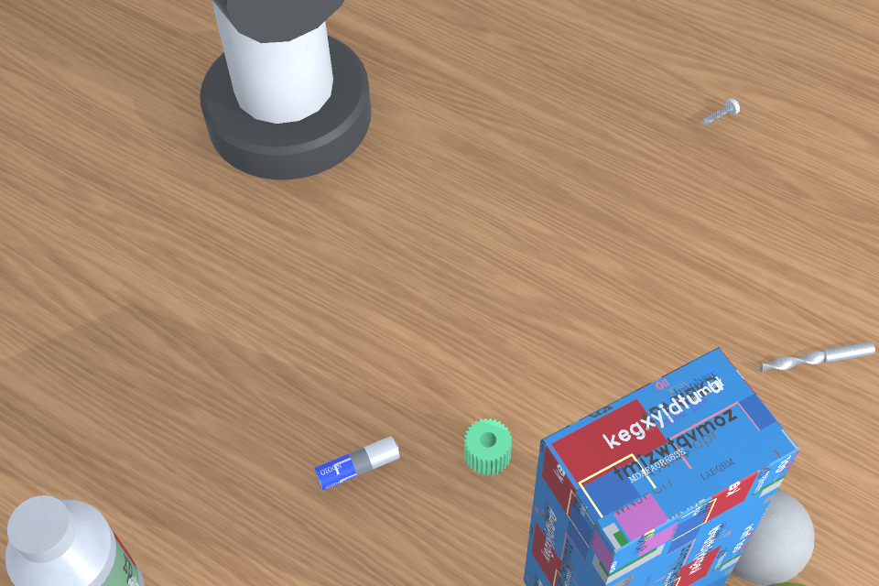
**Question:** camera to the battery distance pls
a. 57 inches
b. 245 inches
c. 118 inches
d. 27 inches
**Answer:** d.

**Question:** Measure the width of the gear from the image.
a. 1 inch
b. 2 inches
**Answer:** a.

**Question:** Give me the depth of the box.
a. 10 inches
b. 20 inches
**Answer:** b.

